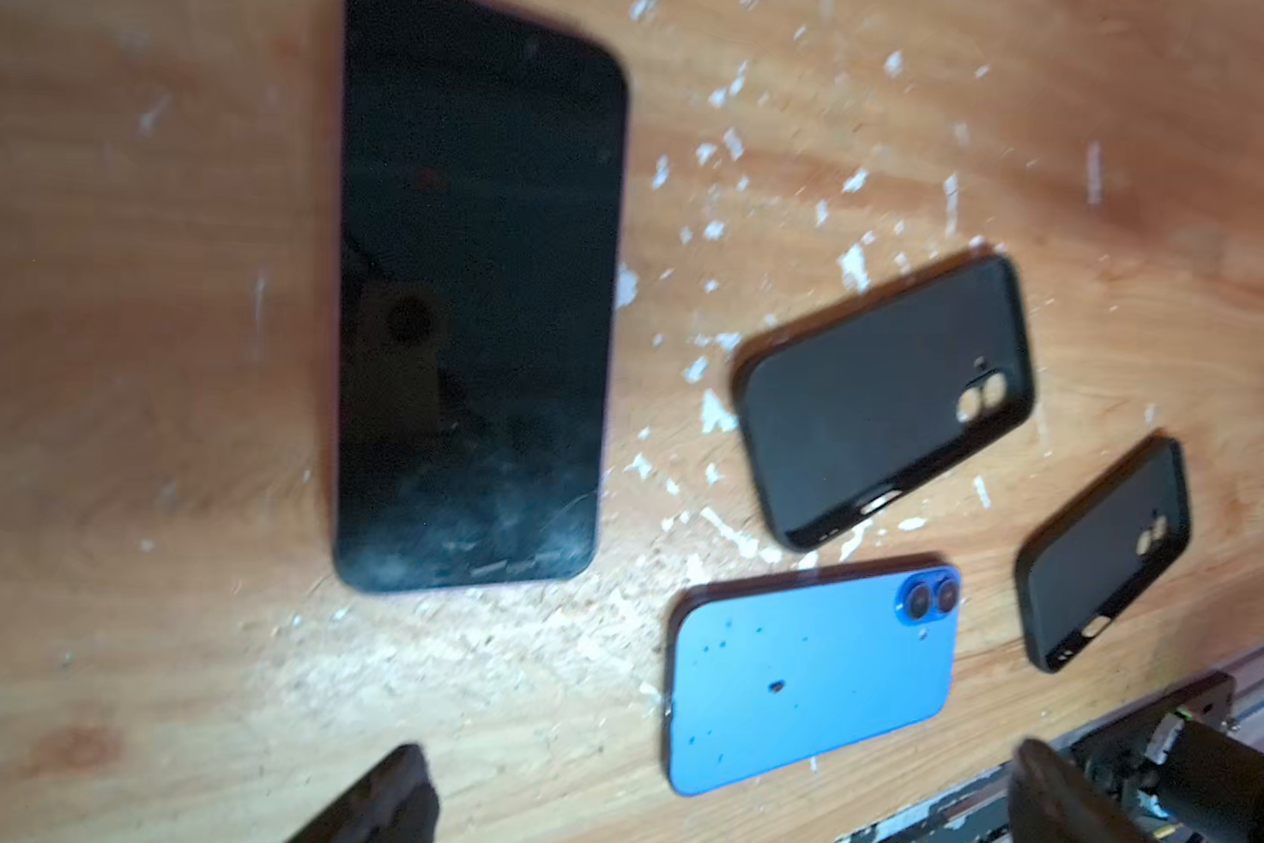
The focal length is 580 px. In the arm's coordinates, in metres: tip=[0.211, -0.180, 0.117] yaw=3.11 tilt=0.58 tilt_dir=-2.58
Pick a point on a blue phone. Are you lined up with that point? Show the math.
Blue phone: pixel (809, 669)
Where the gripper would land: (553, 578)
Offset right in the picture: about 0.101 m
Offset up in the picture: about -0.055 m
Picture right, in the arm's axes = (cos(yaw), sin(yaw)) = (cos(3.11), sin(3.11)) = (-1.000, 0.032)
Picture up, in the arm's axes = (-sin(yaw), cos(yaw)) = (-0.032, -1.000)
Move = offset right * picture right + offset up * picture up = 0.101 * (-1.000, 0.032) + (-0.055) * (-0.032, -1.000) = (-0.099, 0.058) m
Goal = tip + move = (0.211, -0.180) + (-0.099, 0.058) = (0.112, -0.122) m
Length of the move = sqrt((-0.099)^2 + 0.058^2) = 0.115 m
Lined up (within 0.02 m)? 0.115 >= 0.02, so no
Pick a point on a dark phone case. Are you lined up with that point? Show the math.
Dark phone case: pixel (1084, 573)
Where the gripper would land: (553, 578)
Offset right in the picture: about 0.292 m
Offset up in the picture: about -0.051 m
Picture right, in the arm's axes = (cos(yaw), sin(yaw)) = (cos(3.11), sin(3.11)) = (-1.000, 0.032)
Picture up, in the arm's axes = (-sin(yaw), cos(yaw)) = (-0.032, -1.000)
Move = offset right * picture right + offset up * picture up = 0.292 * (-1.000, 0.032) + (-0.051) * (-0.032, -1.000) = (-0.290, 0.060) m
Goal = tip + move = (0.211, -0.180) + (-0.290, 0.060) = (-0.079, -0.120) m
Length of the move = sqrt((-0.290)^2 + 0.060^2) = 0.296 m
Lined up (within 0.02 m)? 0.296 >= 0.02, so no
